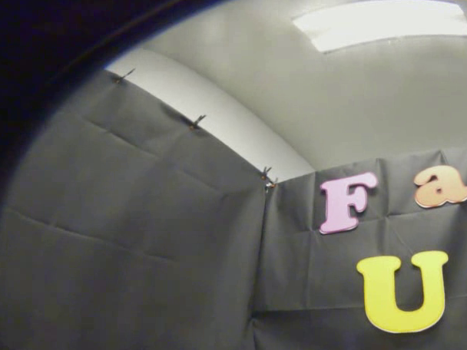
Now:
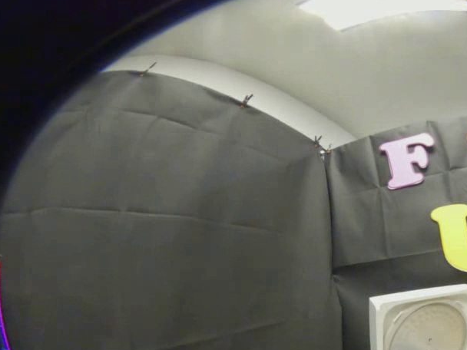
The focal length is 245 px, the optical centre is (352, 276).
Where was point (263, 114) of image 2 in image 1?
[211, 138]
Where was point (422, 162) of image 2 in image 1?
[360, 205]
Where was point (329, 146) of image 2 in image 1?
[276, 180]
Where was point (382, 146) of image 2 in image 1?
[324, 185]
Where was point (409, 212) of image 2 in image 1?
[337, 260]
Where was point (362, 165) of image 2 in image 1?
[300, 204]
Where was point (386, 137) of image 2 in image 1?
[331, 175]
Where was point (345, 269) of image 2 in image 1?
[264, 314]
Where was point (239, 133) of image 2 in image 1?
[179, 157]
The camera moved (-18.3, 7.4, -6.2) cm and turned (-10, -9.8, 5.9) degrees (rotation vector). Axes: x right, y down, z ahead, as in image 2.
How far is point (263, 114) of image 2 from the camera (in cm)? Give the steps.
Match in image 1: (211, 138)
Lens distortion: too large to triangulate
Depth by eye ~ 96.2 cm
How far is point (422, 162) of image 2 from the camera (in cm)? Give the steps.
Match in image 1: (360, 205)
Lens distortion: too large to triangulate
Depth by eye ~ 110.1 cm
